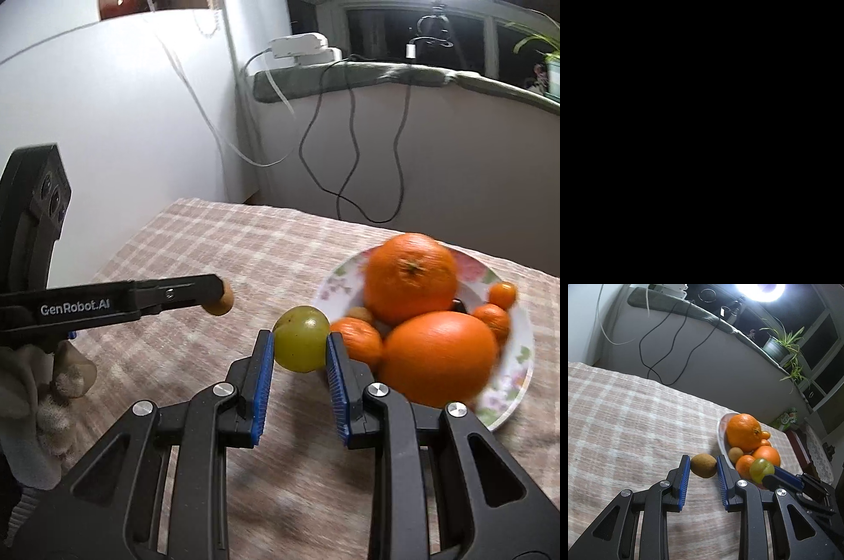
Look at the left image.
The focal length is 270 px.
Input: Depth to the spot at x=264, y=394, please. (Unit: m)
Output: The camera is 0.085 metres from the spot at x=264, y=394.
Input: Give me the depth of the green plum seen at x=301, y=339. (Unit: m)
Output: About 0.118 metres from the camera.
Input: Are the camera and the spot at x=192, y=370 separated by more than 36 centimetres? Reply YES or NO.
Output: NO
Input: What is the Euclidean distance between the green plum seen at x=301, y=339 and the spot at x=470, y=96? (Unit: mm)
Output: Somewhere around 510 millimetres.
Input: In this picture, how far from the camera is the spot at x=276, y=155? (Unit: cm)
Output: Somewhere near 60.6 centimetres.
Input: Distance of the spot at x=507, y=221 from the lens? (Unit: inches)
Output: Close to 15.9 inches.
